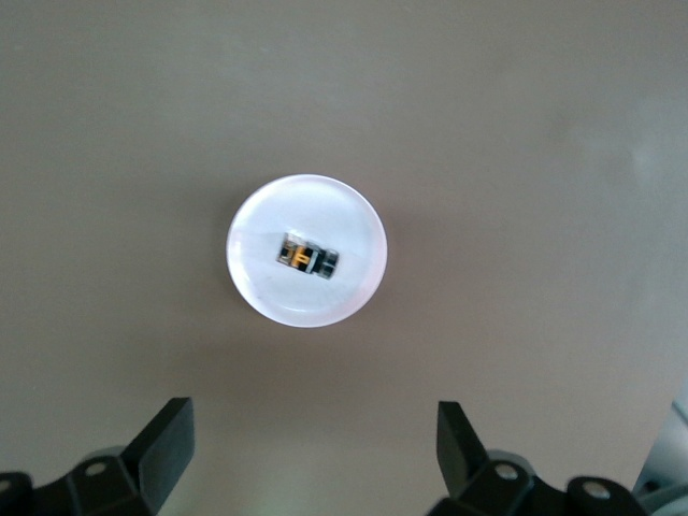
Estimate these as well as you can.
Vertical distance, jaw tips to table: 0.349 m
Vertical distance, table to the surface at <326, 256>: 0.017 m
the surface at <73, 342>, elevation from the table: 0.000 m
